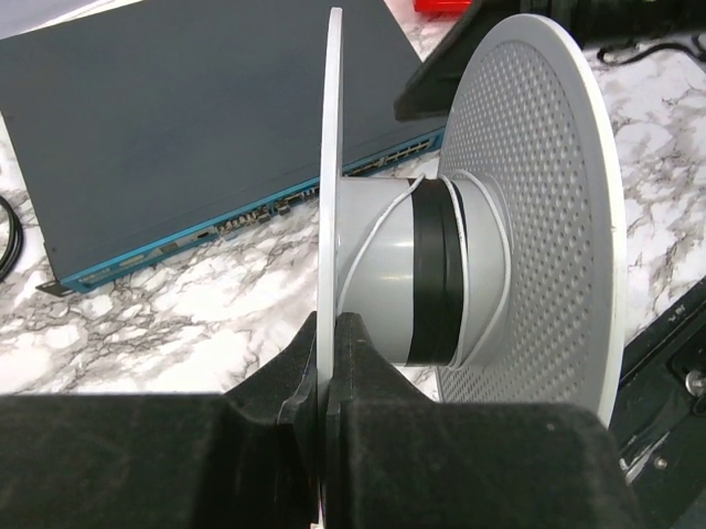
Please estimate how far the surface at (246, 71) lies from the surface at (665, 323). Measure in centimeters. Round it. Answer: 56 cm
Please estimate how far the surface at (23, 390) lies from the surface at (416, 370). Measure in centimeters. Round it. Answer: 38 cm
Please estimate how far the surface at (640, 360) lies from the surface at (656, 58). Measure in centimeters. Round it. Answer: 43 cm
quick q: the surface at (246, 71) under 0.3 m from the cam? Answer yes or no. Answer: No
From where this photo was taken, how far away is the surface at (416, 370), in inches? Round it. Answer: 18 in
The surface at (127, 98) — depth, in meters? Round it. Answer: 0.46 m
